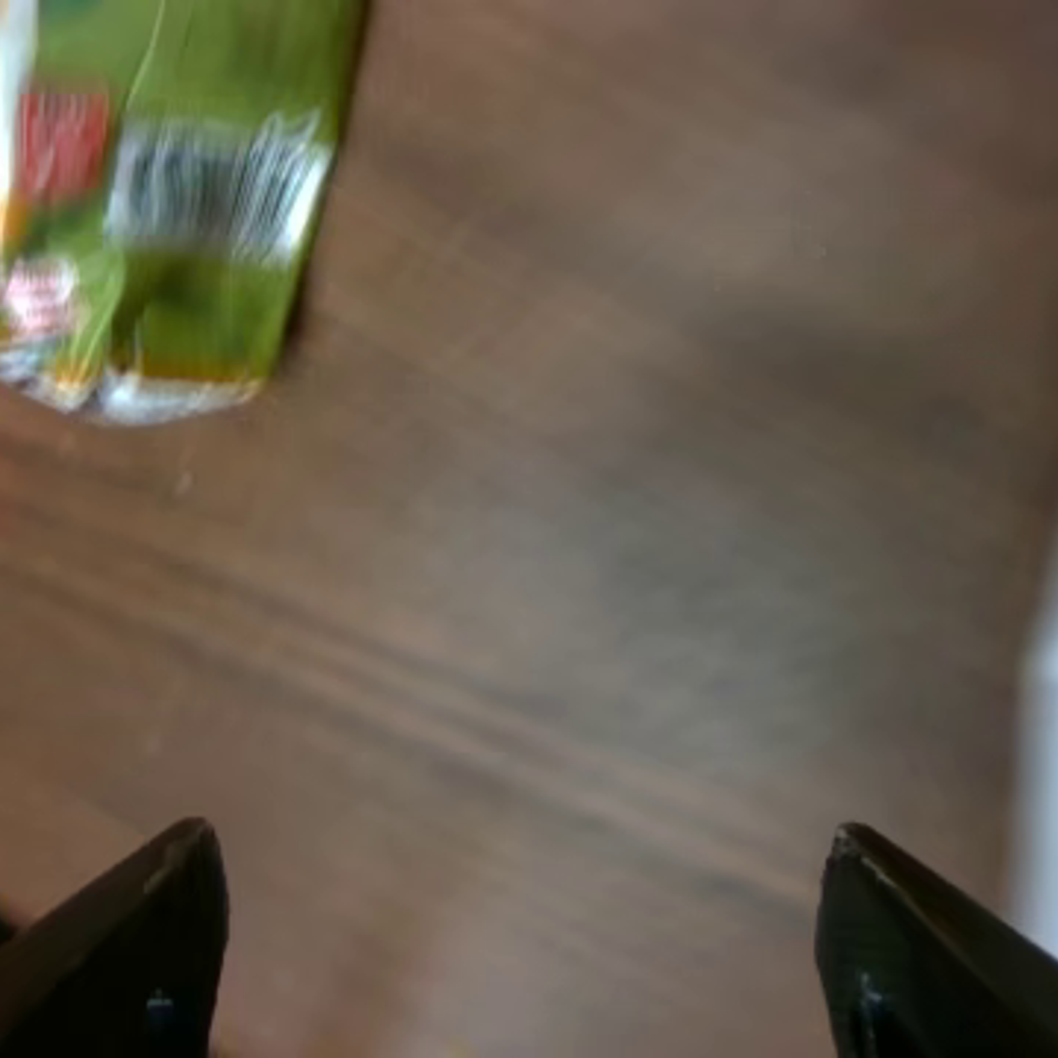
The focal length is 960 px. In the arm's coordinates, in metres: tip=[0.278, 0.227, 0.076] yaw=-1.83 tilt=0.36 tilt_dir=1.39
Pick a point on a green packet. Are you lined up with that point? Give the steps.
Green packet: pixel (124, 121)
Where the gripper would land: (691, 526)
Error right in the image ≈ -0.077 m
Error up in the image ≈ 0.065 m
Image right, in the arm's axes = (cos(yaw), sin(yaw)) = (cos(-1.83), sin(-1.83)) = (-0.256, -0.967)
Image up, in the arm's axes = (-sin(yaw), cos(yaw)) = (0.967, -0.256)
Move = error right * image right + error up * image up = -0.077 * (-0.256, -0.967) + 0.065 * (0.967, -0.256) = (0.083, 0.058) m
New position = tip + move = (0.278, 0.227) + (0.083, 0.058) = (0.361, 0.285) m
Distance to move = sqrt(0.083^2 + 0.058^2) = 0.101 m
Lined up (within 0.02 m)? 0.101 >= 0.02, so no
